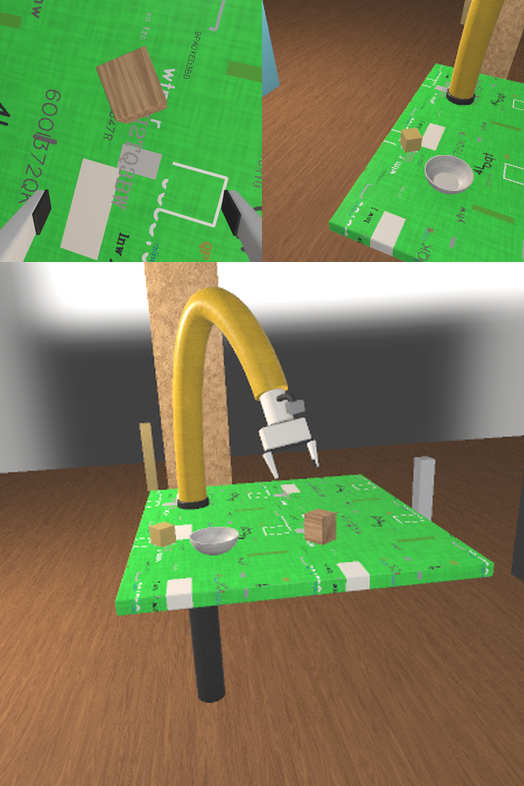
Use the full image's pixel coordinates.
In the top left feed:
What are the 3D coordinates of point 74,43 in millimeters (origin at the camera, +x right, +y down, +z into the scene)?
(-65, -100, 286)

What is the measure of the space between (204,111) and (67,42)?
0.561 ft

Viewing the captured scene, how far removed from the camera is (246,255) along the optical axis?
0.844 ft

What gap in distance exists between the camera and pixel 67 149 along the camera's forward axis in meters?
0.286

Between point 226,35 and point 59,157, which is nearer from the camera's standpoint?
point 226,35

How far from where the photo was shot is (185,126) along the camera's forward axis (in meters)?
0.267

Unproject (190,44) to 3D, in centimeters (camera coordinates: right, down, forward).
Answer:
(6.4, -9.2, 26.7)

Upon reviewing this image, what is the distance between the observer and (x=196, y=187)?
26.5 centimetres

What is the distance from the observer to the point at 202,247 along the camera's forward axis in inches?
10.37

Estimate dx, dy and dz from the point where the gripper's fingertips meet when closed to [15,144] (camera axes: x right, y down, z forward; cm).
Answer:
(-13.9, -2.1, 16.0)

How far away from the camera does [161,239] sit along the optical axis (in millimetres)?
270

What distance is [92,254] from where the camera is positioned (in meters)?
0.281

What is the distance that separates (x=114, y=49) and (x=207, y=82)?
0.108 m

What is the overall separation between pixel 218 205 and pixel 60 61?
0.771ft

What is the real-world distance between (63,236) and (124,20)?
0.253 metres

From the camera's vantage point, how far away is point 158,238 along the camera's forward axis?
0.270 meters

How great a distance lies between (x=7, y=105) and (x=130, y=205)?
7.32 inches

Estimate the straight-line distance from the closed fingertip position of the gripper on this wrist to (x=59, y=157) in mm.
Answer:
174

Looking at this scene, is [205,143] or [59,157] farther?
[59,157]

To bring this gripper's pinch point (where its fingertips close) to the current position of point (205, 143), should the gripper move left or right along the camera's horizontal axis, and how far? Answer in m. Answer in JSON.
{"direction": "right", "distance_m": 0.076}

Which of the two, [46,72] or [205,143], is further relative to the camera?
[46,72]

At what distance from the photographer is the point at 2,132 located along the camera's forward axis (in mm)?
298

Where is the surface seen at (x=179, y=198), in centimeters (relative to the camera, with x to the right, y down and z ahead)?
(5.2, 7.3, 26.7)
